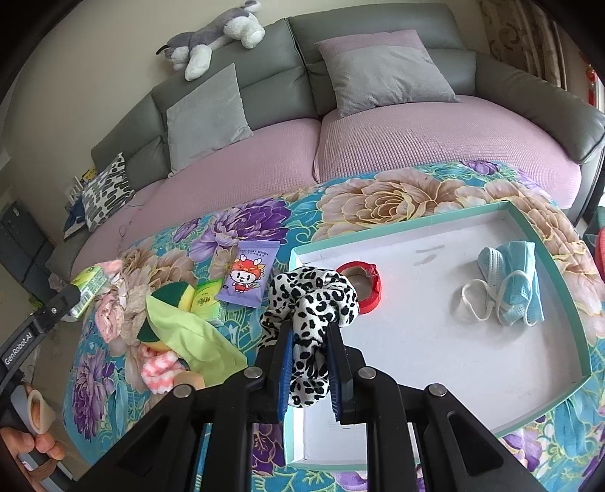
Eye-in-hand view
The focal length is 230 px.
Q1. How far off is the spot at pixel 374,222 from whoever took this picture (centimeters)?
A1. Depth: 29.6 centimeters.

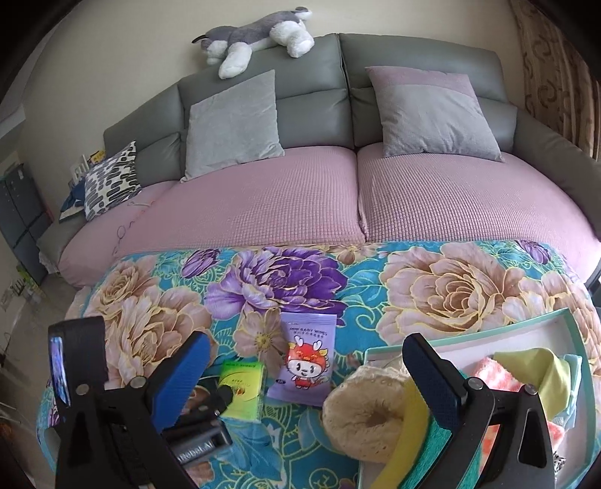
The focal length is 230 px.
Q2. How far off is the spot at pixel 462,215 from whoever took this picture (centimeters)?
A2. Depth: 35.1 centimeters.

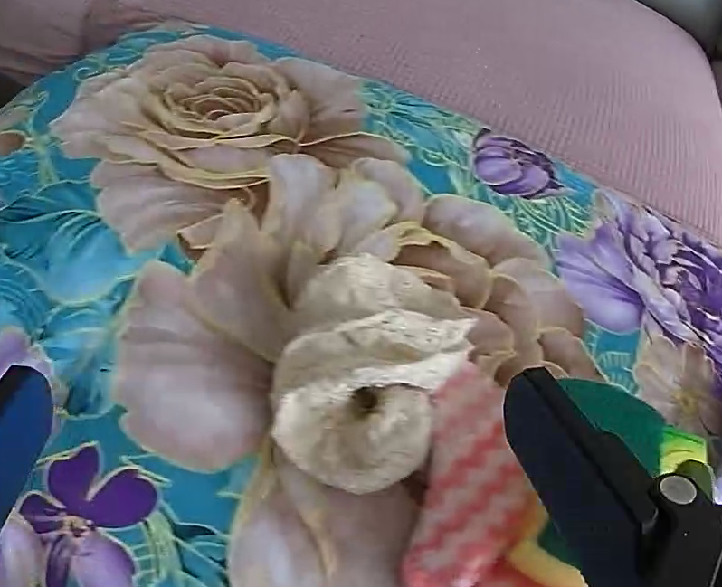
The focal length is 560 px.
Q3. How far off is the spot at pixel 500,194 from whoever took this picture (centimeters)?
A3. Depth: 37.2 centimeters.

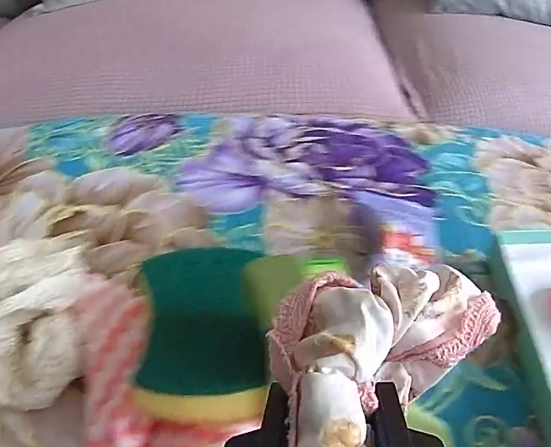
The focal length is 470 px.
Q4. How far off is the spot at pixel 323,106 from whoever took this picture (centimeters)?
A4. Depth: 46.6 centimeters.

